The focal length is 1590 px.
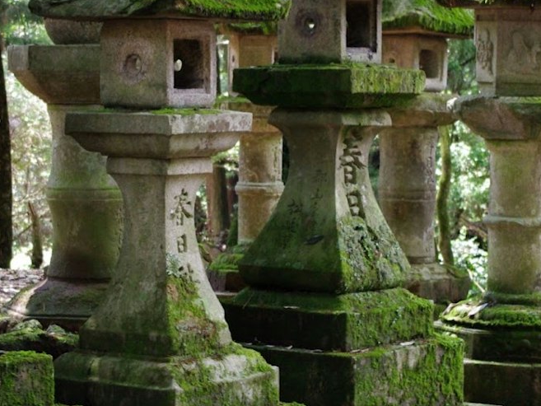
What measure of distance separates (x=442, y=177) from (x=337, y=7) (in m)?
7.82

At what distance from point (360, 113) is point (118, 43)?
1277mm

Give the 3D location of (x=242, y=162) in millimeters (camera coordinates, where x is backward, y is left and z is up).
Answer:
(-9335, 164, 236)

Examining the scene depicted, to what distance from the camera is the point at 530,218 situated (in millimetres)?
7729

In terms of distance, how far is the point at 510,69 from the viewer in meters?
7.80

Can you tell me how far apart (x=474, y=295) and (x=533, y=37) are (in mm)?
1353

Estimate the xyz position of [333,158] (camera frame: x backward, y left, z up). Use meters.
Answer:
(-6.68, -0.27, 0.19)

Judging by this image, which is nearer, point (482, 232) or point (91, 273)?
point (91, 273)

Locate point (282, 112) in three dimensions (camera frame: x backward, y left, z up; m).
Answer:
(-6.78, -0.05, 0.39)

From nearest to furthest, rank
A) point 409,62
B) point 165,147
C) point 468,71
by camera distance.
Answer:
point 165,147 → point 409,62 → point 468,71

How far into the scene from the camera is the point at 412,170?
902 centimetres

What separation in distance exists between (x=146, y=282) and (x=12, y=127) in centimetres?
1568

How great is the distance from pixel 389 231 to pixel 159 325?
1.51 meters

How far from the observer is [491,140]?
7811mm

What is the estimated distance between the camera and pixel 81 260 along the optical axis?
24.8 feet

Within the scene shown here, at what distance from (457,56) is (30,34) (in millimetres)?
5501

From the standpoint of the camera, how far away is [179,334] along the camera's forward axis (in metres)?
5.79

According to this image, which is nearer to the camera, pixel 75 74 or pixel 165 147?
pixel 165 147

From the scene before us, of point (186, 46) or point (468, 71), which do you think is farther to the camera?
point (468, 71)

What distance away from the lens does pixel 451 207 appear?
19545 millimetres

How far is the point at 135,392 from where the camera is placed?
5.72 m

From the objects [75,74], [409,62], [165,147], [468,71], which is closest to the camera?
[165,147]

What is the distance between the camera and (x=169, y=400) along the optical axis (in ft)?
18.5
